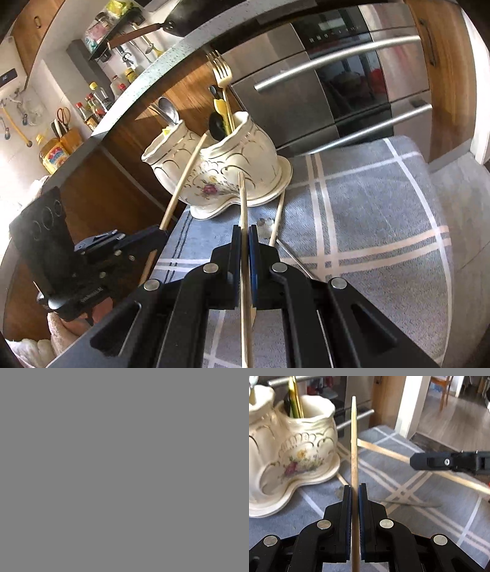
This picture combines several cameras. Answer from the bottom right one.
Q1. Assess if the point at column 294, row 519 is at a larger distance from the camera than the grey checked cloth near column 384, row 487. Answer yes or no.
A1. no

Q2. Depth reading at the chair near column 446, row 385? No need to be exact. Say it as you would aloud.
A2. one hundred ninety-four centimetres

Q3. Which is farther away in this picture, the white two-pot ceramic holder near column 266, row 453 or the point at column 474, row 398?
A3. the point at column 474, row 398

Q4. Find which of the point at column 402, row 432 and the point at column 471, row 506 lies farther from the camera.
A4. the point at column 402, row 432

Q5. How much more remote from the camera is the point at column 323, row 499 than the point at column 369, row 514? No need to be exact. Say it as you would aloud.
A5. fifteen centimetres

Q6. At what distance from the camera does the point at column 368, row 476 appear? No need to be exact. Say it as you would aloud.
A6. thirty centimetres

Q7. Quick check: how far is the white two-pot ceramic holder near column 266, row 453 from the chair near column 446, row 385? No need to be exact. Say it as you would aloud.
A7. two hundred forty-two centimetres

